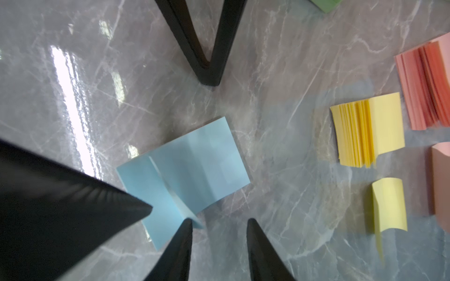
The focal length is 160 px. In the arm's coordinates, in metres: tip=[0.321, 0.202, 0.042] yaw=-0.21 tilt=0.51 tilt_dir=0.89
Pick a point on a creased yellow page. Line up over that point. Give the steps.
Creased yellow page: pixel (389, 210)
Where the gripper would land: (211, 205)
Offset right in the picture ≈ 0.187 m
Offset up in the picture ≈ -0.020 m
Picture right, in the arm's axes = (cos(yaw), sin(yaw)) = (cos(-0.21), sin(-0.21)) = (0.978, -0.208)
Picture up, in the arm's axes = (-sin(yaw), cos(yaw)) = (0.208, 0.978)
Move = offset right · picture right + offset up · picture up = 0.187 · (0.978, -0.208) + (-0.020) · (0.208, 0.978) = (0.179, -0.058) m
Goal = tip + move = (0.321, 0.202) + (0.179, -0.058) = (0.500, 0.144) m
Distance to move = √(0.179² + (-0.058)²) = 0.188 m
Lined up before the move (within 0.02 m)? 0.188 ≥ 0.02, so no
